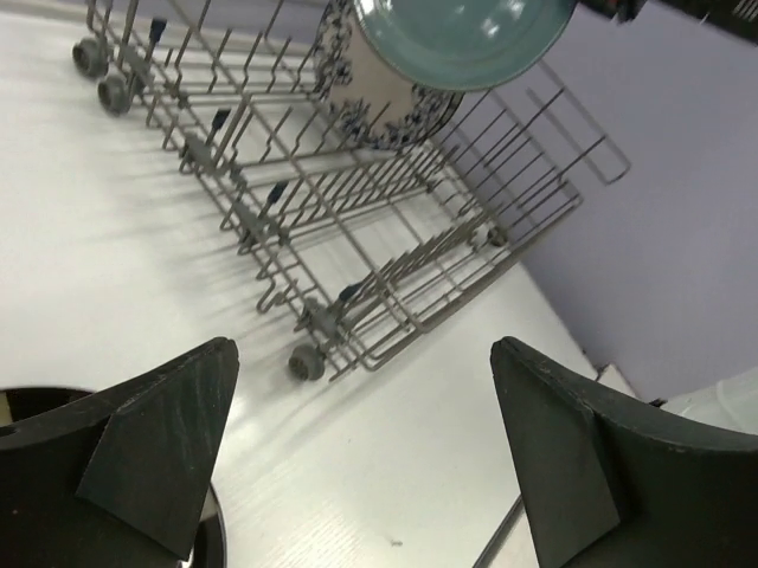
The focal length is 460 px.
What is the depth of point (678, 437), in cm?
6.6
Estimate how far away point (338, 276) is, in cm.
53.4
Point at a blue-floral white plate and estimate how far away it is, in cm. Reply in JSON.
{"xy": [383, 111], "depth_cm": 60.5}
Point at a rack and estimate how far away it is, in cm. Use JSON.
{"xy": [467, 200], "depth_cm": 80.7}
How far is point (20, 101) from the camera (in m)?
0.408
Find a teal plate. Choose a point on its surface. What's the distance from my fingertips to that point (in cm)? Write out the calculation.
Where the fingertips would meet: at (364, 341), depth ≈ 14.9 cm
Teal plate: at (448, 44), depth ≈ 44.2 cm
Ahead = object depth - fingertip depth = 44.2 - 14.9 = 29.3 cm
Right of the fingertips ≈ 6.9 cm
Down from the fingertips ≈ -25.3 cm
Straight-line distance = √(ahead² + right² + down²) = √(29.3² + 6.9² + (-25.3)²) = 39.3 cm
